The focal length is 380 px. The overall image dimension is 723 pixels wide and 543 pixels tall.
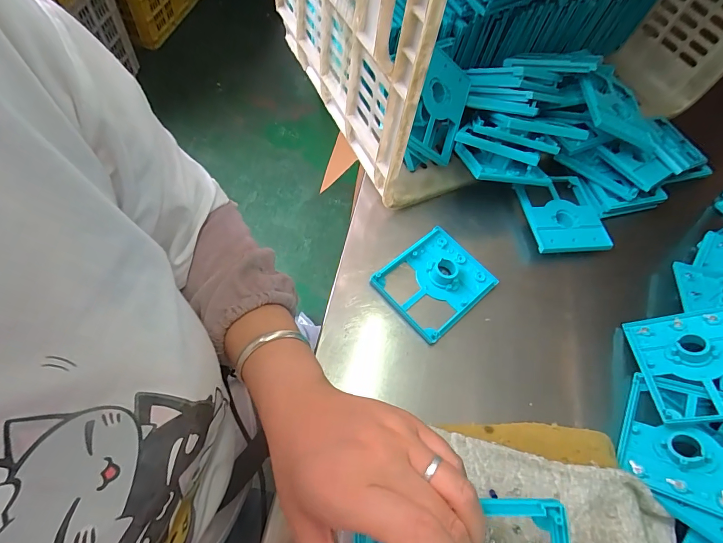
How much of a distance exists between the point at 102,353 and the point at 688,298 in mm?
574

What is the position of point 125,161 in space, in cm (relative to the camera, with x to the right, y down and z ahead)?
(-13.5, -6.3, 22.0)

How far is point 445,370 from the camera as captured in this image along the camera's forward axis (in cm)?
39.3

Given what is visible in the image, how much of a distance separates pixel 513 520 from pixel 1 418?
34.4cm

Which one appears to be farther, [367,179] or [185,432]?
[367,179]

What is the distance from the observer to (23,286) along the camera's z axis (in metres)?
0.166

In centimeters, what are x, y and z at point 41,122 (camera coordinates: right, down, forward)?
(-13.9, -6.5, 16.8)

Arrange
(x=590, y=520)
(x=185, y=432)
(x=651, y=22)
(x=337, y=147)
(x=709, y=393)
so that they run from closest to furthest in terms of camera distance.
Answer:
(x=185, y=432) → (x=590, y=520) → (x=709, y=393) → (x=651, y=22) → (x=337, y=147)

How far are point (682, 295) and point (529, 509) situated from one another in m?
0.395

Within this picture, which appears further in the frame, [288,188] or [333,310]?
[288,188]

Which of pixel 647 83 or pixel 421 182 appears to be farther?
pixel 647 83

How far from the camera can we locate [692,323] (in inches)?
16.02

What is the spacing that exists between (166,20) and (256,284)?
6.338ft

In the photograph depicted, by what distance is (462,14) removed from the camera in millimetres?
469

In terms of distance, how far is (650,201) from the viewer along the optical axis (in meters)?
0.513

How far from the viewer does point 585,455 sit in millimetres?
344

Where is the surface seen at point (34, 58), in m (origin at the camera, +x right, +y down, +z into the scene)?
(-0.142, -0.093, 0.167)

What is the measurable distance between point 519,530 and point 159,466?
0.277 m

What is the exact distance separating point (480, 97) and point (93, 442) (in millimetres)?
501

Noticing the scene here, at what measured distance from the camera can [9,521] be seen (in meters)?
0.166

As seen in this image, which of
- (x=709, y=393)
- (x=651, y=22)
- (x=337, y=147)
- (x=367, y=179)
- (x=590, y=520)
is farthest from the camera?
(x=337, y=147)

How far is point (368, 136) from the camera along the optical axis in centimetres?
45.2

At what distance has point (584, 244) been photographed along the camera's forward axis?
47.0cm
